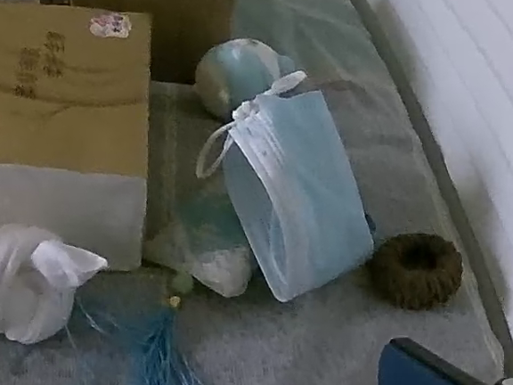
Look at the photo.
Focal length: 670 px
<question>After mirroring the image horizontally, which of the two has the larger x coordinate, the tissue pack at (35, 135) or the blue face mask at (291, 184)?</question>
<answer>the tissue pack</answer>
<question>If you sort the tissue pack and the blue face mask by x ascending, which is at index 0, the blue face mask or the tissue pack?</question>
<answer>the tissue pack</answer>
